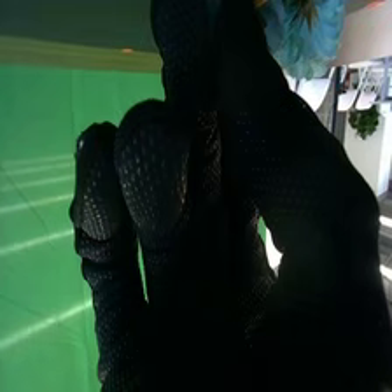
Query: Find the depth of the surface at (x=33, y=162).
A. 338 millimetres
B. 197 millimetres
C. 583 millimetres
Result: C
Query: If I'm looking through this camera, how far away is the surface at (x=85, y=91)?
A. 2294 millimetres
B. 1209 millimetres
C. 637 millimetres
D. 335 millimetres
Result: C
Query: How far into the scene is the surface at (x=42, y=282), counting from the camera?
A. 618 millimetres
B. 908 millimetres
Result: A
